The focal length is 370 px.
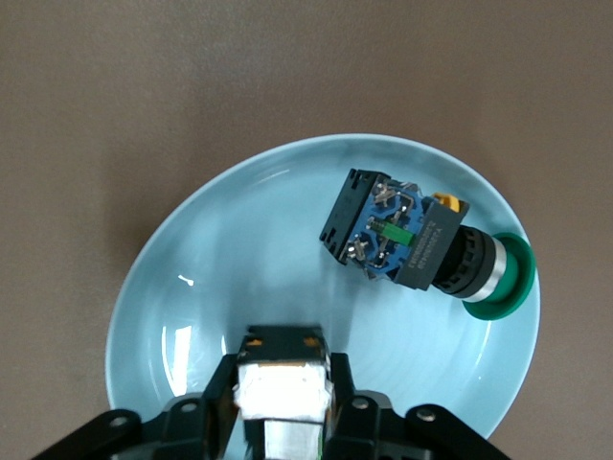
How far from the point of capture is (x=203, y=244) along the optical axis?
0.143 m

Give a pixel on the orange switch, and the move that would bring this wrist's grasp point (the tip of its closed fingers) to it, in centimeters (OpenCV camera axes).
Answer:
(282,348), offset (0.0, -1.9, -2.2)

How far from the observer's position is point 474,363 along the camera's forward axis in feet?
0.619

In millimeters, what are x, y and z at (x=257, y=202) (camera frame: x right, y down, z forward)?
(-20, -12, 143)

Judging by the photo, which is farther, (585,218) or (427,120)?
(585,218)

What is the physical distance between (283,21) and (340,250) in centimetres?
8.5

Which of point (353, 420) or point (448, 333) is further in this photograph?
point (448, 333)

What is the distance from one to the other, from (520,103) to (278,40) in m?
0.108

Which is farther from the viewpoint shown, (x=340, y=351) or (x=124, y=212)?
(x=340, y=351)

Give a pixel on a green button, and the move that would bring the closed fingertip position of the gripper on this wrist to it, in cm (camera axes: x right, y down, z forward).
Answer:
(413, 239), offset (4.6, -6.1, -3.5)

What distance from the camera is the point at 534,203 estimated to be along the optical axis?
0.177 m

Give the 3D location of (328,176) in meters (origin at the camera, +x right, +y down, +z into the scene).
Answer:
(0.007, -0.022, 0.145)

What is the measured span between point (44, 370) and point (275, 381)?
9.8 centimetres

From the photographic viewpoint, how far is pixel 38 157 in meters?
0.130

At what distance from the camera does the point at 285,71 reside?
0.138 meters

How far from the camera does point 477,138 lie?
16.1 cm

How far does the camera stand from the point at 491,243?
14.1 cm

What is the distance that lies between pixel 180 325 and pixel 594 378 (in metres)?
0.235

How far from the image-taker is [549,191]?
176mm

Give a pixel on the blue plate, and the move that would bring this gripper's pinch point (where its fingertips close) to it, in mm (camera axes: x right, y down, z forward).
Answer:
(239, 249), offset (-17, -56, -16)
